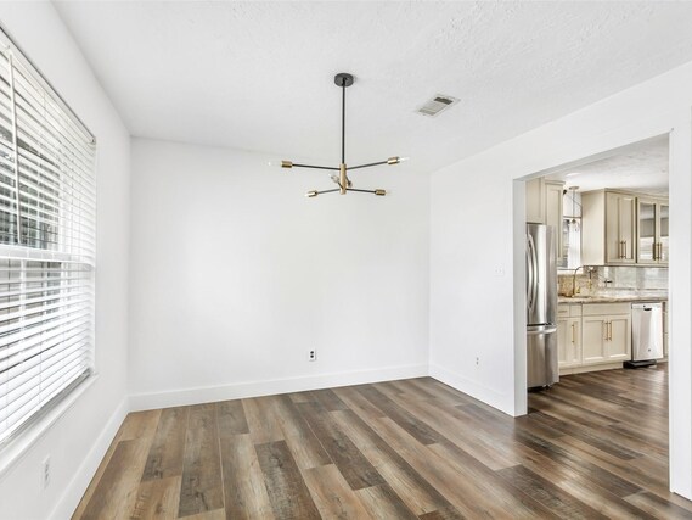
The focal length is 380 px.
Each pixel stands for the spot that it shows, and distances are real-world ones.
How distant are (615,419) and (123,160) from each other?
16.1 ft

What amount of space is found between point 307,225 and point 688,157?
3206 mm

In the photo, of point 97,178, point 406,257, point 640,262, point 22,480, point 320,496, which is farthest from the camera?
point 640,262

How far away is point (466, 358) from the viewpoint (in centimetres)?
415

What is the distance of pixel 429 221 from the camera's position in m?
4.84

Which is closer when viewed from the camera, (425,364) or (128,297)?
(128,297)

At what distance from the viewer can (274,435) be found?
10.2ft

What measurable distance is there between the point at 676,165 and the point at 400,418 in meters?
2.75

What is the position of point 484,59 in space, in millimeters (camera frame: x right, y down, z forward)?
(817, -1179, 2235)

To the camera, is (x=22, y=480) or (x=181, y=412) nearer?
(x=22, y=480)

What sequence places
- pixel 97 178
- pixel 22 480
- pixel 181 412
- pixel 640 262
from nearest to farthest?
pixel 22 480 < pixel 97 178 < pixel 181 412 < pixel 640 262

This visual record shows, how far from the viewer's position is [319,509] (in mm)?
2144

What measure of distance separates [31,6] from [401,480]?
3068 mm

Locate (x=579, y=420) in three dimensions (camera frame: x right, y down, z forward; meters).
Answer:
(2.07, 1.42, 3.34)

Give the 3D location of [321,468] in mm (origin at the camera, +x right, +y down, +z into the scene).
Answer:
(-160, 1390, 2577)

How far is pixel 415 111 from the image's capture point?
2982mm

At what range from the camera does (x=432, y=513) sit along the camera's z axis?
2.09 metres

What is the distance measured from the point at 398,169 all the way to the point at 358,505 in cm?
354

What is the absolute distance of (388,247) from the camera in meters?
4.64

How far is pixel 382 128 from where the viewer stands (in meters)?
3.32

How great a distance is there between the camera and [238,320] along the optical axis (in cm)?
398

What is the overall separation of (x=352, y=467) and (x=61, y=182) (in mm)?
2454

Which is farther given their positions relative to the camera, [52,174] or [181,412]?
[181,412]
